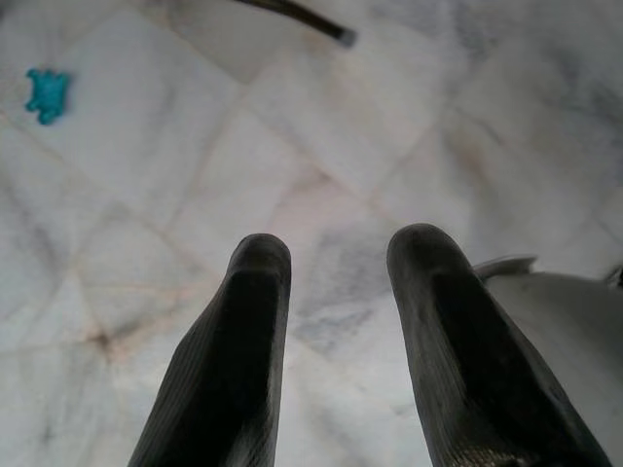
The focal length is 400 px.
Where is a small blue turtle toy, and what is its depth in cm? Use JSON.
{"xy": [49, 83], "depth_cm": 78.6}
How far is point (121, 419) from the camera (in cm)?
74.6
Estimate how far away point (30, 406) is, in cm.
77.5
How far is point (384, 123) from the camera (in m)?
0.643
